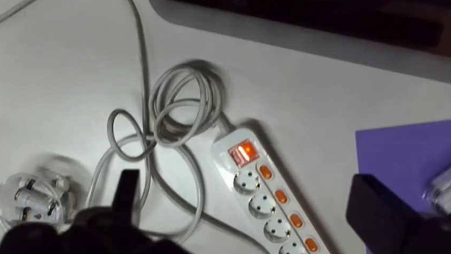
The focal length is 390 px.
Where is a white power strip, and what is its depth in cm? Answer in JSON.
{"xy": [282, 209], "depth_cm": 56.6}
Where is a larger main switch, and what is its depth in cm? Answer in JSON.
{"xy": [243, 153], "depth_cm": 56.1}
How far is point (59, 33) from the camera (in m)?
0.631
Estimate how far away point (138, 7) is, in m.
0.597
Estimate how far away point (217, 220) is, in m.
0.627
